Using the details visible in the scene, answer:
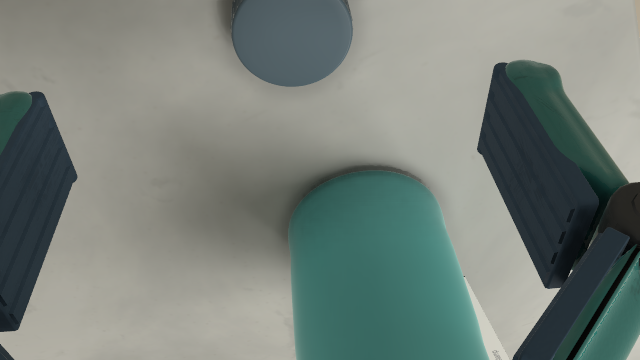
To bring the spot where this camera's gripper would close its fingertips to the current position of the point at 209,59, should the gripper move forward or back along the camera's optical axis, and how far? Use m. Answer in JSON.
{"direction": "forward", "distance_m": 0.078}

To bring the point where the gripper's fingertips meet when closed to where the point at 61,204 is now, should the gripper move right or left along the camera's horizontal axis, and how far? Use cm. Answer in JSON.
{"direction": "left", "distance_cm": 4.7}

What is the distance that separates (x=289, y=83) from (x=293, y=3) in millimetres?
29

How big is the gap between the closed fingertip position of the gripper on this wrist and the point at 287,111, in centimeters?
9.7

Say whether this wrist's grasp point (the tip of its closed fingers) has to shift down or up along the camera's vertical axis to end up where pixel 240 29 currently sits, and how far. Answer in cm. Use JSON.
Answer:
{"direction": "up", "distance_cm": 3.4}

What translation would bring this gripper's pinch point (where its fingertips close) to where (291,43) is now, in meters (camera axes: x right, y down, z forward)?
(0.001, -0.031, 0.058)

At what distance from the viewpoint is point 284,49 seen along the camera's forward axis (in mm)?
195

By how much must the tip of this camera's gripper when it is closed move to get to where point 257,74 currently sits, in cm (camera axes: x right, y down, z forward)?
(-1.1, -2.2, 6.5)

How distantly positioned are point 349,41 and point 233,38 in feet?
0.125

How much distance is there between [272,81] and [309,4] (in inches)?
1.21

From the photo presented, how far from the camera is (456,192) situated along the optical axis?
27.0 centimetres

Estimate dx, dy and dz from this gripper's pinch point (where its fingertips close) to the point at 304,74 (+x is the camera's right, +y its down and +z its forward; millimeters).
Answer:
(5, -22, 67)

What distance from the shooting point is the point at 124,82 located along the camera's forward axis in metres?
0.216

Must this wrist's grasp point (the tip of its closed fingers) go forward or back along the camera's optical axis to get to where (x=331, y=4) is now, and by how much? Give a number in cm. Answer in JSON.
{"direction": "forward", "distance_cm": 5.0}

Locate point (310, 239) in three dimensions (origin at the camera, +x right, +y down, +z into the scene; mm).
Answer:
(-4, 24, 239)

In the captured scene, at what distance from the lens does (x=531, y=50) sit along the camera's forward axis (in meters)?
0.222

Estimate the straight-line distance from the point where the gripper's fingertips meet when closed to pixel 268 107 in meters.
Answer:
0.096

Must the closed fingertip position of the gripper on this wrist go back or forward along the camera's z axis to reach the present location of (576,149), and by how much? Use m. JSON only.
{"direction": "back", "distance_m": 0.030}

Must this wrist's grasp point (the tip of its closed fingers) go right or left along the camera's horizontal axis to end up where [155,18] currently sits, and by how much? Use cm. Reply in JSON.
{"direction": "left", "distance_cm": 4.6}

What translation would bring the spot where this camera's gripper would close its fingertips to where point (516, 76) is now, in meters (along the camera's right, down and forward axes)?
(0.051, -0.008, -0.013)
